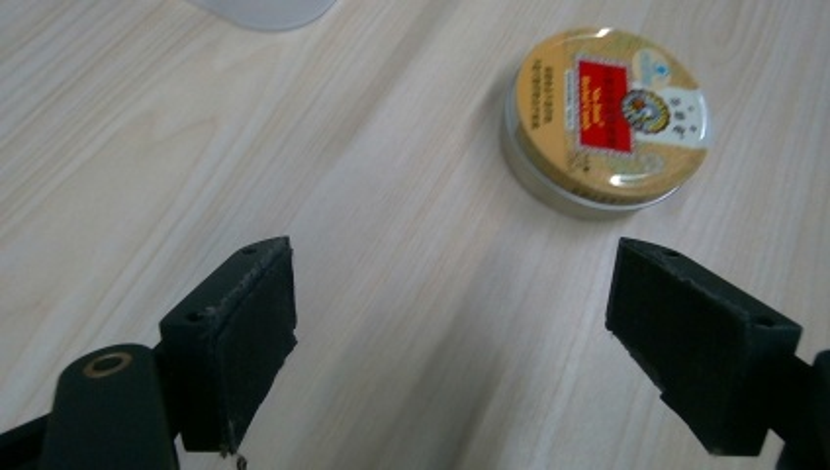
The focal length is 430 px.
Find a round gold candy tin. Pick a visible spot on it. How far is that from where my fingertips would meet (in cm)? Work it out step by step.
Where the fingertips would meet: pixel (451, 263), depth ≈ 11.4 cm
Round gold candy tin: pixel (605, 118), depth ≈ 14.6 cm
Forward = object depth − fingertip depth = 14.6 − 11.4 = 3.2 cm
Right of the fingertips ≈ 5.6 cm
Down from the fingertips ≈ -4.8 cm
Total distance = √(forward² + right² + down²) = √(3.2² + 5.6² + (-4.8)²) = 8.0 cm
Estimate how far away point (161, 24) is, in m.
0.173
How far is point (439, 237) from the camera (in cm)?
15.2
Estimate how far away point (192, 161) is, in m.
0.154
